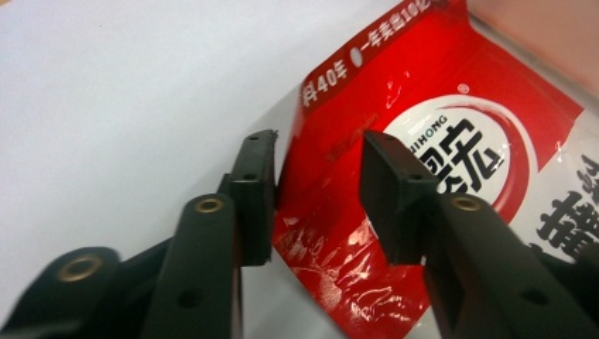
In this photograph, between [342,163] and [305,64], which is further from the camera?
[305,64]

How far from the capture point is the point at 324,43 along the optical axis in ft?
0.521

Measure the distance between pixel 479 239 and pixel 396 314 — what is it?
0.198 feet

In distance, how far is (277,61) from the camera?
0.153 metres

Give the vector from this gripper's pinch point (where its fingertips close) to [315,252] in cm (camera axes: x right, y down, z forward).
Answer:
(0.1, 3.6, 0.9)

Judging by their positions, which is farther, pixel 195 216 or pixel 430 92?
pixel 430 92

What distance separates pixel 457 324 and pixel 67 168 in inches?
5.82

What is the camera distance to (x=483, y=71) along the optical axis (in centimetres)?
14.7

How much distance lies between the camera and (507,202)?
125 millimetres

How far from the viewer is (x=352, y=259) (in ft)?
0.377

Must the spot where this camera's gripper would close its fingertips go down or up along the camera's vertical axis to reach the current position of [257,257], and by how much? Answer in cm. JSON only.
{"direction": "down", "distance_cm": 2.9}

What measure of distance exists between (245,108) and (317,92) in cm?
3.4

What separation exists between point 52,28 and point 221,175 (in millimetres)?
119

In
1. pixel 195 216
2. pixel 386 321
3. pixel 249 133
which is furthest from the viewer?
pixel 249 133

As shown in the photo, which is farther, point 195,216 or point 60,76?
point 60,76

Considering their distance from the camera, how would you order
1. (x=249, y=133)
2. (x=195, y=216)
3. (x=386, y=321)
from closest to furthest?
1. (x=195, y=216)
2. (x=386, y=321)
3. (x=249, y=133)

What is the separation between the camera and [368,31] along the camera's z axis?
0.155 meters

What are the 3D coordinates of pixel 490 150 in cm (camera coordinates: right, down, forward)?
(8.4, -0.9, 13.3)

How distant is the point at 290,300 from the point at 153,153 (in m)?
0.083

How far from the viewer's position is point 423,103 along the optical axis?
0.461ft

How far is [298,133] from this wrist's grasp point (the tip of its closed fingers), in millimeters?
26

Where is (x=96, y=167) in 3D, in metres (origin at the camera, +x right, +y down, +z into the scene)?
(-0.085, -0.001, 0.128)

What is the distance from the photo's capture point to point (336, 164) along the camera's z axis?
12.8 cm

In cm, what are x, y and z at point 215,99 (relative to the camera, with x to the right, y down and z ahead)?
(-3.9, -3.3, 14.3)

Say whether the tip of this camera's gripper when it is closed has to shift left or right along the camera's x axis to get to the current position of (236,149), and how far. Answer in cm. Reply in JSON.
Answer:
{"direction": "left", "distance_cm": 3.2}

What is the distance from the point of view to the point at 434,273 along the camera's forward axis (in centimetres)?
7.3

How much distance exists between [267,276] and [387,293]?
45 millimetres
